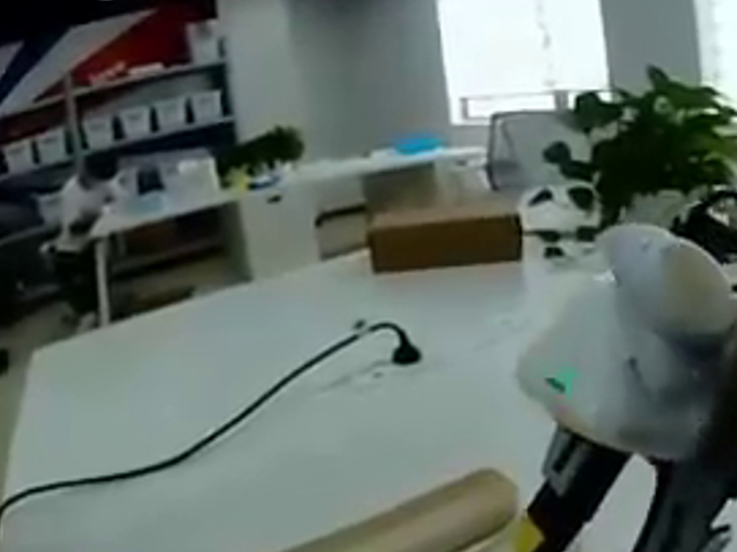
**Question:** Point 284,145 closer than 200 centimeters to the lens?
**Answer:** nope

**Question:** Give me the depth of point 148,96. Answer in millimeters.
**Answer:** 4776 millimeters

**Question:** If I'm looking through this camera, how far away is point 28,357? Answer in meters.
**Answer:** 3.312 meters

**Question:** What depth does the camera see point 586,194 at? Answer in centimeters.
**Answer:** 99.4 centimeters

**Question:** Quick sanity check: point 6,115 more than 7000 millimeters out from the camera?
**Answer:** nope

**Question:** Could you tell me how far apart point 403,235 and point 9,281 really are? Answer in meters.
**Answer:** 4.459 meters

